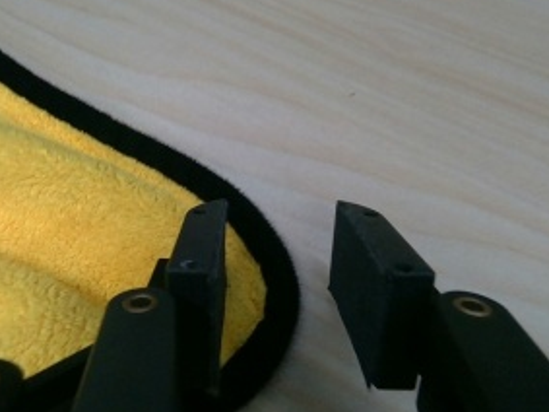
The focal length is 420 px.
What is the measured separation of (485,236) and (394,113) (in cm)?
5.0

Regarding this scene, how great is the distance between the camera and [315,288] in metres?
0.110

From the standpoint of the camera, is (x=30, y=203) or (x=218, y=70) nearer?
(x=30, y=203)

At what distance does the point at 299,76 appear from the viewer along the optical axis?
0.155 metres

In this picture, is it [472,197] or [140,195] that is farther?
[472,197]

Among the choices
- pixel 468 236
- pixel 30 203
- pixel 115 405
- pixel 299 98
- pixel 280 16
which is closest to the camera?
pixel 115 405

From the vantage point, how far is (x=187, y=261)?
0.071 meters

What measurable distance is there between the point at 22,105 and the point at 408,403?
0.148m

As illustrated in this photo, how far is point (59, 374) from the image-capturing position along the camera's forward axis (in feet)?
0.192

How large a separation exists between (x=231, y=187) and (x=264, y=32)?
73 mm

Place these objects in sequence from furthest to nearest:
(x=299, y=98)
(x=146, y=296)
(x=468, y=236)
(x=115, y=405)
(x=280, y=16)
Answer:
1. (x=280, y=16)
2. (x=299, y=98)
3. (x=468, y=236)
4. (x=146, y=296)
5. (x=115, y=405)

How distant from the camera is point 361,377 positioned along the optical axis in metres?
0.107

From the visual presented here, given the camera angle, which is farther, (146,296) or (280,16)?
(280,16)

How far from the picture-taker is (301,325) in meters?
0.112

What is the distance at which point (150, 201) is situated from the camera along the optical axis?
0.376 feet

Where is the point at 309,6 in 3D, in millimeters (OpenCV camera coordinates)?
(14, -82, 175)

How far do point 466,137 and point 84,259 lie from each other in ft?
0.410

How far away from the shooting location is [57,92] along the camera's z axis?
144 mm

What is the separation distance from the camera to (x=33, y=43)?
0.506 ft

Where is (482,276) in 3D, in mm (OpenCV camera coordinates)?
(57, 20, 122)

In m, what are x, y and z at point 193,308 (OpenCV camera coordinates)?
(-0.014, 0.017, 0.070)

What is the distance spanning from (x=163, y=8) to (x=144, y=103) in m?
0.052

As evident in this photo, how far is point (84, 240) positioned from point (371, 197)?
8.3 centimetres
